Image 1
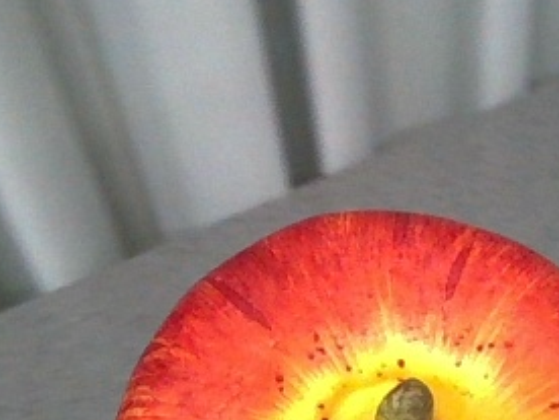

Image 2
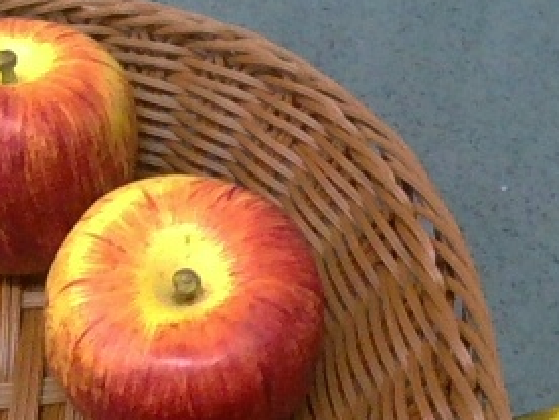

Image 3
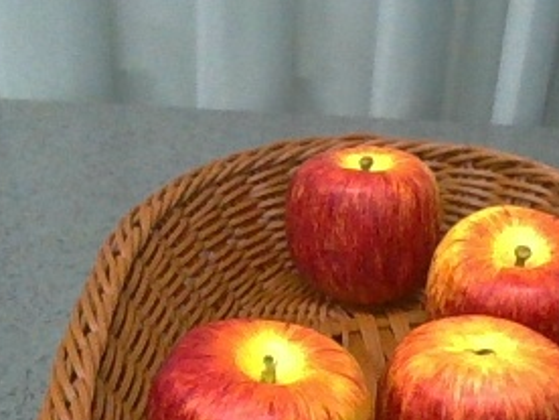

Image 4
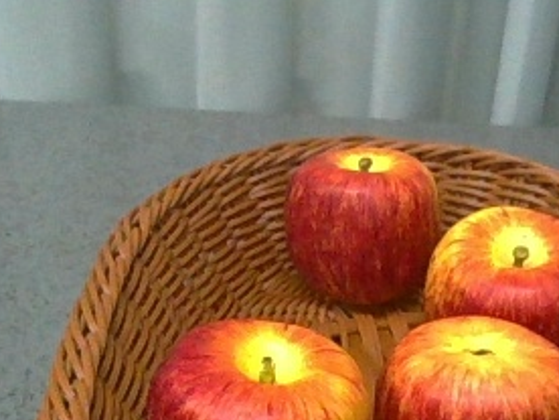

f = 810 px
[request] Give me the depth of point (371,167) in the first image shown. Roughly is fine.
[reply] 481 millimetres
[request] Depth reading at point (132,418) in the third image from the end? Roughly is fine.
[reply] 179 millimetres
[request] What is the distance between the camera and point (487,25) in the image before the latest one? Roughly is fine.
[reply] 650 millimetres
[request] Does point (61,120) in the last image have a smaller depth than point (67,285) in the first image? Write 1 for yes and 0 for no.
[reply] 0
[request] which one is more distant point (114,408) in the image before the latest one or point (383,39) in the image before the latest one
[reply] Point (383,39) in the image before the latest one
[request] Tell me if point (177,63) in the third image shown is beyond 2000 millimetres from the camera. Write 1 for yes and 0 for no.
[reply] 0
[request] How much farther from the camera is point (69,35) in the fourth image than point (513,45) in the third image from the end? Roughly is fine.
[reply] 228 millimetres
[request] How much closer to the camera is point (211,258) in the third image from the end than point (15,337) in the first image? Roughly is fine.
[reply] 221 millimetres
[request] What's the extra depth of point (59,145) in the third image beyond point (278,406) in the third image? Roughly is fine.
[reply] 374 millimetres
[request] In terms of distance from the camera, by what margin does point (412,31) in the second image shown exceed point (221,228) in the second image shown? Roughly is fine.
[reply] 224 millimetres
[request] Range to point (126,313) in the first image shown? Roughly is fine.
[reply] 414 millimetres
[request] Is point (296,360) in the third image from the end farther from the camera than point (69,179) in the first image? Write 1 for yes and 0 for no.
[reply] 0
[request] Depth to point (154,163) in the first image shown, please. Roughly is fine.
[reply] 465 millimetres
